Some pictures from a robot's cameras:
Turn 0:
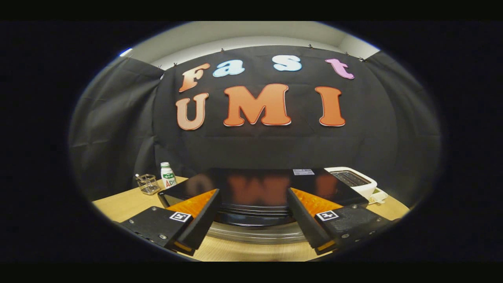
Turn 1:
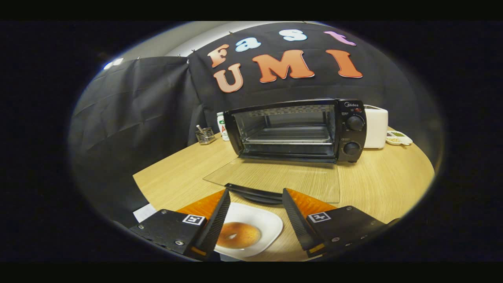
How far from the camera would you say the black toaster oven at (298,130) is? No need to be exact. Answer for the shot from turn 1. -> about 42 centimetres
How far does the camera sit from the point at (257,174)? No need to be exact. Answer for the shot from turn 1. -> about 33 centimetres
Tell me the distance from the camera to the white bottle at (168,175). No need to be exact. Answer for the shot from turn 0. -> about 45 centimetres
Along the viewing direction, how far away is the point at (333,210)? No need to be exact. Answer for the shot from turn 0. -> about 8 centimetres
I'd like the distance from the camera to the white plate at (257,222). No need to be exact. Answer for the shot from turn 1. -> about 17 centimetres
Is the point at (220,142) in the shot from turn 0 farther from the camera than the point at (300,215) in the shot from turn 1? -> yes
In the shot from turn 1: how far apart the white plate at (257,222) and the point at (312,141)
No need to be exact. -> about 23 centimetres
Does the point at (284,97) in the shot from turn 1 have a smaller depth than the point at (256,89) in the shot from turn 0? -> no
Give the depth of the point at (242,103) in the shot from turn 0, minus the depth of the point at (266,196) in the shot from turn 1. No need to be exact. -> 51 centimetres
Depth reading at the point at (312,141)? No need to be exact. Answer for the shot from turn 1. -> about 28 centimetres
